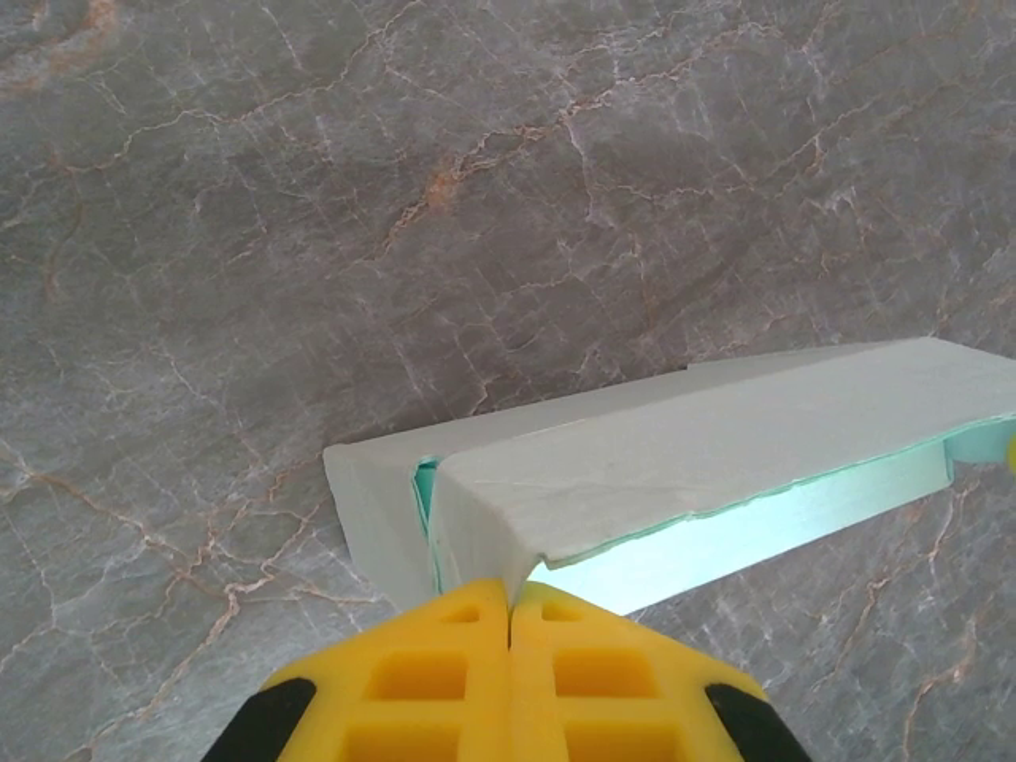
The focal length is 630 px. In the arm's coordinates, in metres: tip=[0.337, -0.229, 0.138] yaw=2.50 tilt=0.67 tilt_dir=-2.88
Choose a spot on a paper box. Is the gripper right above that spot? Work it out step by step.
Paper box: pixel (626, 496)
Going straight down, the gripper lands at: (372, 527)
Offset right in the picture ≈ 0.018 m
Offset up in the picture ≈ 0.017 m
Picture right, in the arm's axes = (cos(yaw), sin(yaw)) = (cos(2.50), sin(2.50)) = (-0.801, 0.598)
Picture up, in the arm's axes = (-sin(yaw), cos(yaw)) = (-0.598, -0.801)
Move = offset right * picture right + offset up * picture up = 0.018 * (-0.801, 0.598) + 0.017 * (-0.598, -0.801) = (-0.025, -0.003) m
New position = tip + move = (0.337, -0.229) + (-0.025, -0.003) = (0.312, -0.232) m
Length of the move = sqrt((-0.025)^2 + (-0.003)^2) = 0.025 m
Lined up (within 0.02 m)? 0.025 >= 0.02, so no
